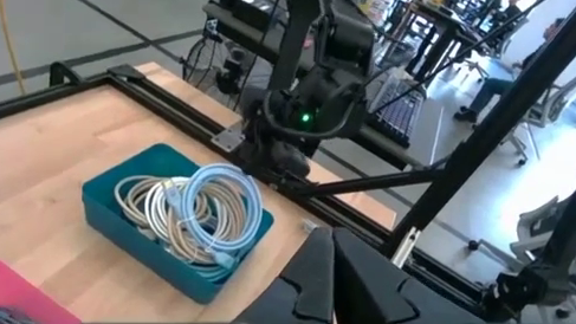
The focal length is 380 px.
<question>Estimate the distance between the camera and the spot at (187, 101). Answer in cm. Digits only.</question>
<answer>94</answer>
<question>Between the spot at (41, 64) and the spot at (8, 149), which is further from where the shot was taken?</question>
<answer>spot at (41, 64)</answer>
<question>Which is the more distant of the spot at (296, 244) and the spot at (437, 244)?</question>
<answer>spot at (437, 244)</answer>
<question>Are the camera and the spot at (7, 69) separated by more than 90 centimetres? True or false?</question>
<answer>True</answer>
